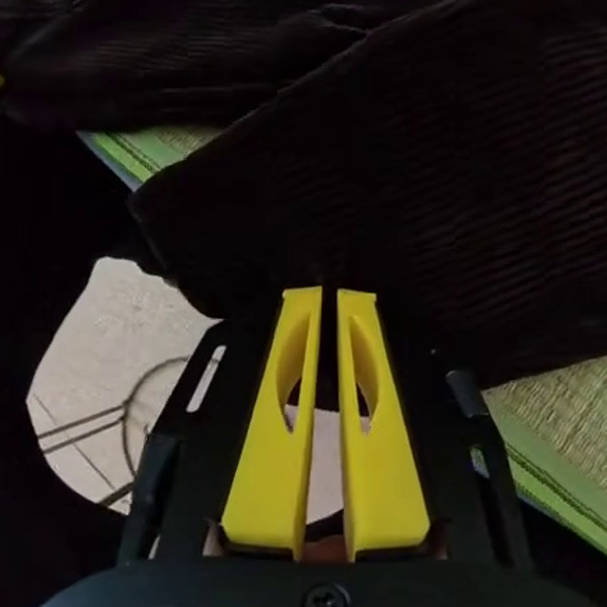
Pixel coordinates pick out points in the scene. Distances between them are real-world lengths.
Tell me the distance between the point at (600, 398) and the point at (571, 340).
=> Around 43 millimetres.
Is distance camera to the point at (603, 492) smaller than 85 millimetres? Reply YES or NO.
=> NO.
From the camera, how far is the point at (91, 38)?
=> Around 214 millimetres.
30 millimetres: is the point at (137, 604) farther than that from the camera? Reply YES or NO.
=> YES.
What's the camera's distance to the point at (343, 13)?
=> Around 176 millimetres.
